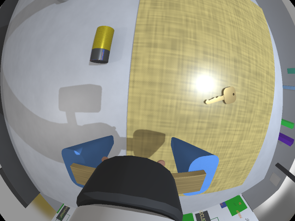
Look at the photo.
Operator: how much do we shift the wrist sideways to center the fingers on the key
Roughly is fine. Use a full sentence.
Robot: The lateral offset of the key from the gripper fingertips is 12 centimetres to the right.
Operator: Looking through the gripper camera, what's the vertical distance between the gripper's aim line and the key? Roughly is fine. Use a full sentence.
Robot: Looking through the wrist camera, the vertical separation between the gripper's forward line and the key is 6 centimetres up.
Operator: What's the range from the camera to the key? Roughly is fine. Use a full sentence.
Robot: The z-distance from the camera to the key is 14 centimetres.
